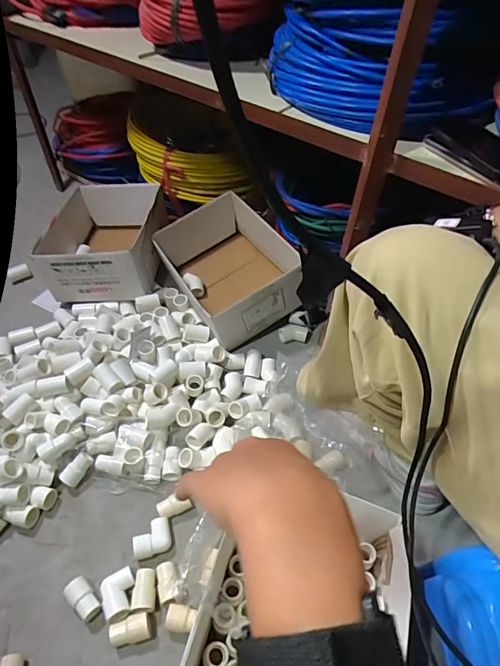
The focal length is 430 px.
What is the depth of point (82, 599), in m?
0.562
